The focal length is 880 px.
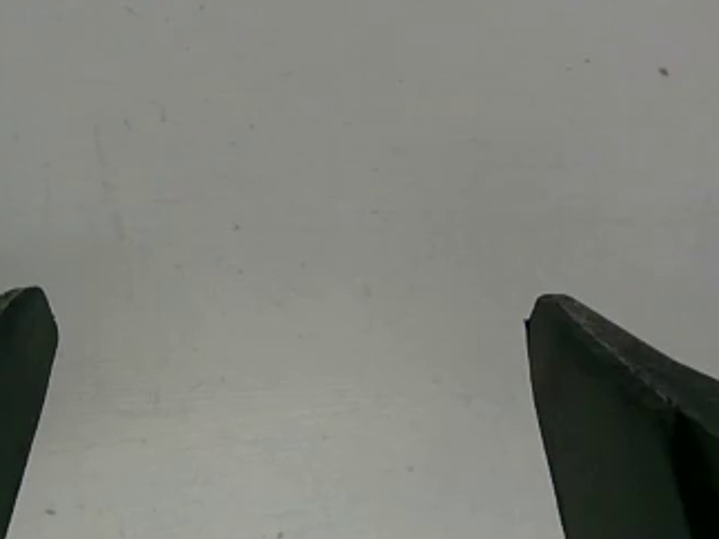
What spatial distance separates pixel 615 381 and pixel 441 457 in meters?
0.313

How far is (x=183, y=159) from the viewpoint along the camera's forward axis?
0.408 meters

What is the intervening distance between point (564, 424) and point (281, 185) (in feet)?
1.002

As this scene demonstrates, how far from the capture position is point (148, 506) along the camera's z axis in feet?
1.180

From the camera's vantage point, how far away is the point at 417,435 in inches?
16.21

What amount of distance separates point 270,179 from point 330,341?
83 mm

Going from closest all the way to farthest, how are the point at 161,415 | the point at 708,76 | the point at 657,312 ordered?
the point at 161,415 → the point at 657,312 → the point at 708,76

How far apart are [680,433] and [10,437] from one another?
9.5 cm

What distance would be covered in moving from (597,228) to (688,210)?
6.7cm

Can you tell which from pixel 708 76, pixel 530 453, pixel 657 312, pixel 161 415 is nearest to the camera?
pixel 161 415

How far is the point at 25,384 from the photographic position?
0.137 metres

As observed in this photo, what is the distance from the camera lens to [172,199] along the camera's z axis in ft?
1.315

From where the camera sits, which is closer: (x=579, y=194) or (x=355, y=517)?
(x=355, y=517)

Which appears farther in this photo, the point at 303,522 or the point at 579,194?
the point at 579,194

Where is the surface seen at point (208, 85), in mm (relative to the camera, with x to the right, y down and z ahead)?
(-75, -91, 424)

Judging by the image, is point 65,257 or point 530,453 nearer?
point 65,257

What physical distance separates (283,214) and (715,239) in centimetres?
26.0

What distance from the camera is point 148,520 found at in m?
0.358

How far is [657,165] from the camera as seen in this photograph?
0.514 meters

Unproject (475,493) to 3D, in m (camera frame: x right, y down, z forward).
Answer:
(0.053, 0.103, 0.414)

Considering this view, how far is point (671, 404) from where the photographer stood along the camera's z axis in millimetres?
97

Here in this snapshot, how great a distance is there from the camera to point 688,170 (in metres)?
0.521

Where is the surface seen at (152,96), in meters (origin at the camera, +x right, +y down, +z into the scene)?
(-0.099, -0.083, 0.411)
